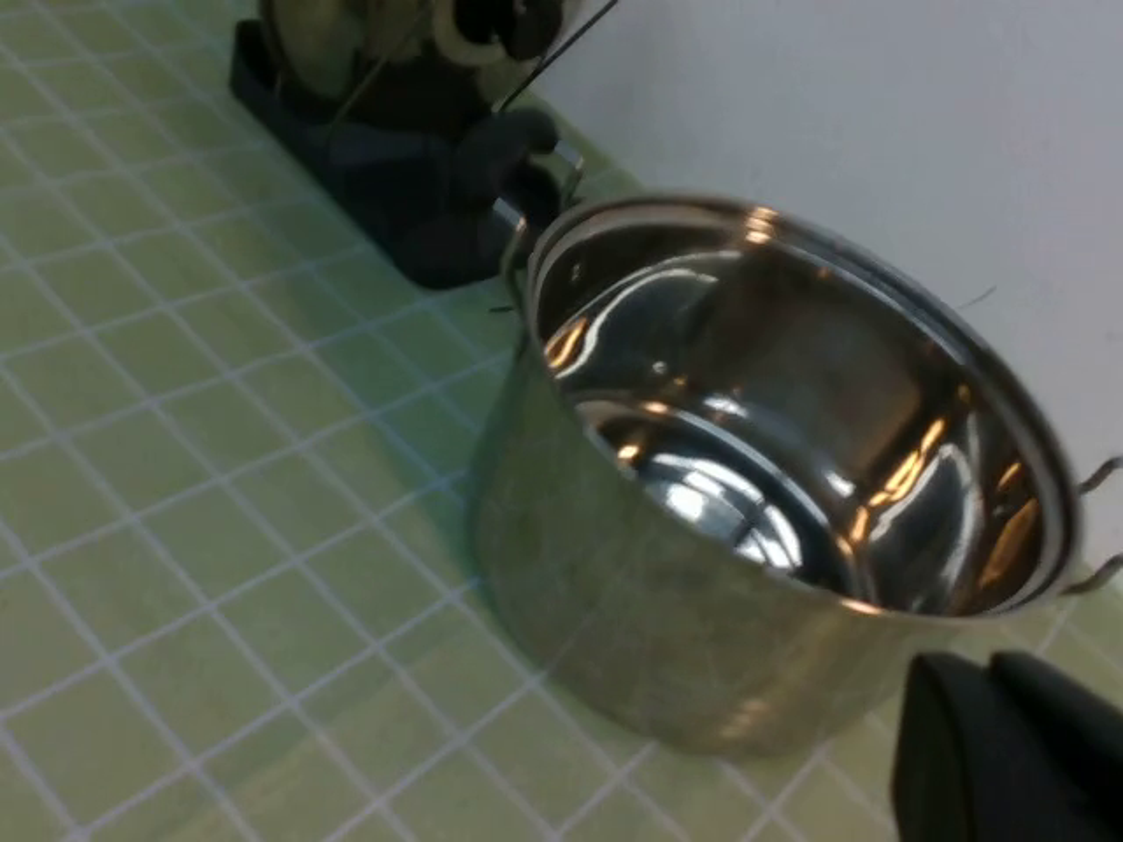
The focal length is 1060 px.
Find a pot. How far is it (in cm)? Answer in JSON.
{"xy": [765, 478], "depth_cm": 53.6}
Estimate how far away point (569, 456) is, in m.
0.360
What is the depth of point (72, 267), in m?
0.483
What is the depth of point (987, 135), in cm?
59.2
